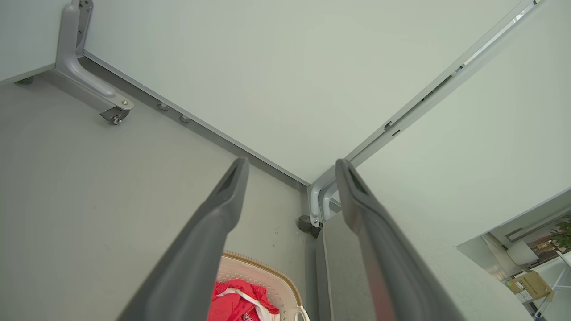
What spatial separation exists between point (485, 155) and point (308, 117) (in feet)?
2.468

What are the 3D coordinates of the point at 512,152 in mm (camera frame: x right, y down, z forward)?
(929, -2, 853)

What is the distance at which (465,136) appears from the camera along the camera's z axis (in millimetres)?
811

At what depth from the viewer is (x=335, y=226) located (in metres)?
0.711

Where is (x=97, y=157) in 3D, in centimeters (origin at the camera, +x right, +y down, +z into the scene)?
(-48.5, 1.0, 54.7)

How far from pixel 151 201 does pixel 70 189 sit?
0.554 ft

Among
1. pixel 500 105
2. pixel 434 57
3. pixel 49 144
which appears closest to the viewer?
pixel 49 144

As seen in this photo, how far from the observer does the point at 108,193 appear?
51.1 cm

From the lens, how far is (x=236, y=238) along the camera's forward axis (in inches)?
25.53

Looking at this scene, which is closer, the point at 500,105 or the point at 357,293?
the point at 357,293

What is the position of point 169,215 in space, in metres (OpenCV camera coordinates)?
(-0.307, 0.165, 0.572)

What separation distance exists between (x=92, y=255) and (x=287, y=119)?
626mm

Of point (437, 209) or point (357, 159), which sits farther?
point (437, 209)

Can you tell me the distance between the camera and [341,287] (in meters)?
0.560

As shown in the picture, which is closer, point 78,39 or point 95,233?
point 95,233

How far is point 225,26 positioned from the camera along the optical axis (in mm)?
605

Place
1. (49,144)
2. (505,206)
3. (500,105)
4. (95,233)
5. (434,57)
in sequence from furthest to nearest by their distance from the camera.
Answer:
(505,206)
(500,105)
(434,57)
(49,144)
(95,233)

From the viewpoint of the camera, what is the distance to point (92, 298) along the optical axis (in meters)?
0.380

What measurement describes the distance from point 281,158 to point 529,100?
3.004 feet

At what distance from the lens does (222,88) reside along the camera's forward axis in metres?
0.711

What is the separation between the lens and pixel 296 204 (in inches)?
36.76

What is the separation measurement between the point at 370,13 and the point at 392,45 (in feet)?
0.383

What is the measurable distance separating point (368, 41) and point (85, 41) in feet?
2.749
